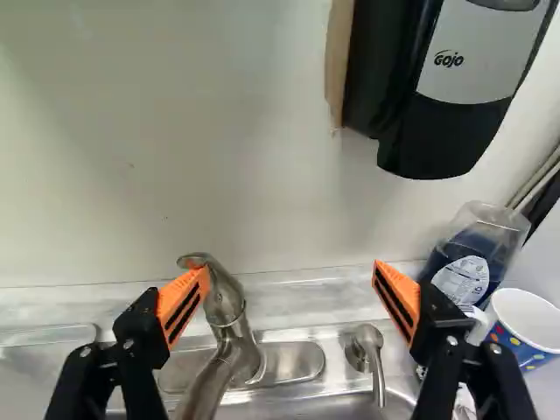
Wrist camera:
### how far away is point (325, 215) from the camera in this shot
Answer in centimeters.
31.3 cm

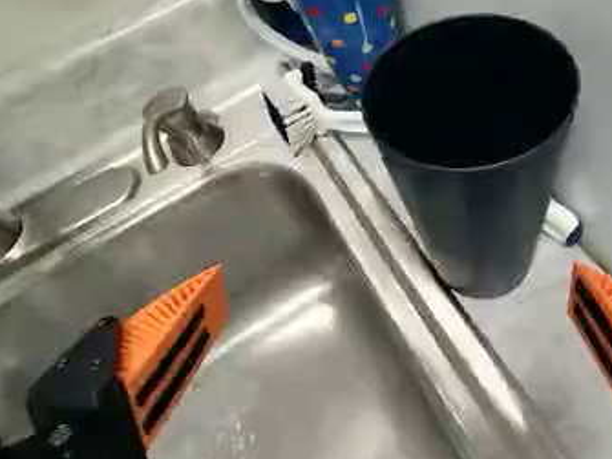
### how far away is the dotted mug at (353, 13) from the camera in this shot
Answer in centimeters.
31.4 cm

